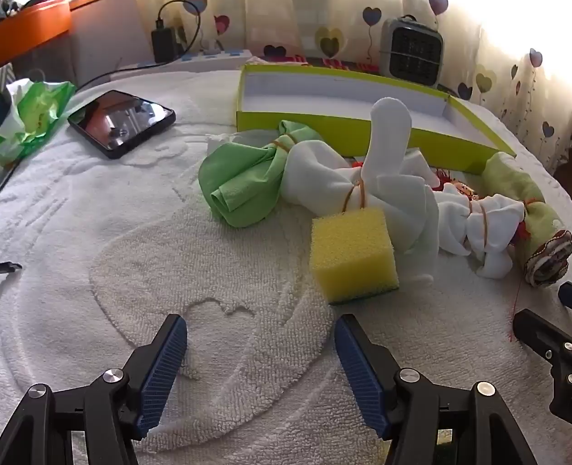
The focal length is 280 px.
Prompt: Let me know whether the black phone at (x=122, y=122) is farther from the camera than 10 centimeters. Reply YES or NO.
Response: YES

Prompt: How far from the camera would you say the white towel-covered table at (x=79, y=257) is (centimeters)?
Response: About 13.4 centimeters

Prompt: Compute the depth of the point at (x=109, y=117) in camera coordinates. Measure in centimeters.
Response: About 23.4 centimeters

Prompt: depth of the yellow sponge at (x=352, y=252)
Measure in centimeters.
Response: About 11.3 centimeters

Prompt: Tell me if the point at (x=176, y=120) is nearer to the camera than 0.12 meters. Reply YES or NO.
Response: NO

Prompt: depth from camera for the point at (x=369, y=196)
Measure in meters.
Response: About 0.138 meters

